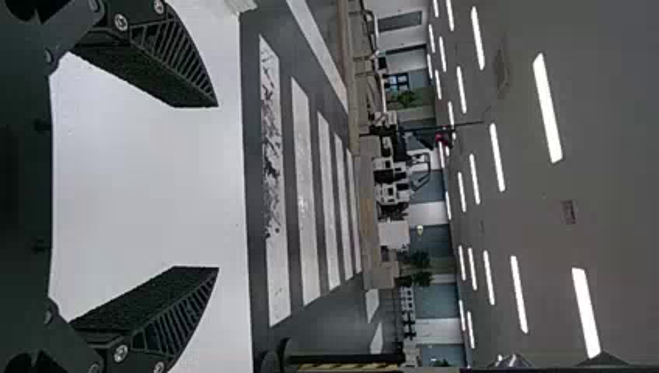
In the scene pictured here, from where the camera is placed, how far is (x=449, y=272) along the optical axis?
13438mm

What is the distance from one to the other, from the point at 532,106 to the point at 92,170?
5.028m

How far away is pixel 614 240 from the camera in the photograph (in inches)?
112.10

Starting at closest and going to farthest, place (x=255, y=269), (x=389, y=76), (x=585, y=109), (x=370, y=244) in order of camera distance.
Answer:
1. (x=255, y=269)
2. (x=585, y=109)
3. (x=370, y=244)
4. (x=389, y=76)

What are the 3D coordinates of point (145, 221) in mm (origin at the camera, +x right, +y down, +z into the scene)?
(-220, 42, 390)

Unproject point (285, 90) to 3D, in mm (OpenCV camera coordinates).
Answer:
(-472, -896, 3207)

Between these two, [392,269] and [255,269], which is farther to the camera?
[392,269]

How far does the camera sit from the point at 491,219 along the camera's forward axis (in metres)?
7.156

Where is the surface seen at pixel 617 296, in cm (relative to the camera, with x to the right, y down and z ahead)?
(244.8, 96.2, 289.6)

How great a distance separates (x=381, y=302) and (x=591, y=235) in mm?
6210

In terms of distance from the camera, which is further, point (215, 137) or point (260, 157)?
point (260, 157)

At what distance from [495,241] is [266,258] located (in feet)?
20.218

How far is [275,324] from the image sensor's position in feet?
8.012

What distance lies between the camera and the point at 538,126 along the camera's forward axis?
423.9cm

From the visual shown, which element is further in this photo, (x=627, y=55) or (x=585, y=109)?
(x=585, y=109)

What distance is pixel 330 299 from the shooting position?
3.960m

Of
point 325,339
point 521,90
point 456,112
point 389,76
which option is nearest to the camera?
point 325,339

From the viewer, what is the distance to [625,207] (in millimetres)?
2660

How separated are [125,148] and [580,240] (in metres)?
4.165

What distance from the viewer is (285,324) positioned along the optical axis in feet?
8.555

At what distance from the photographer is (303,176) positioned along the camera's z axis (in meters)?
3.495

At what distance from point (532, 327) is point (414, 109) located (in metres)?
9.855
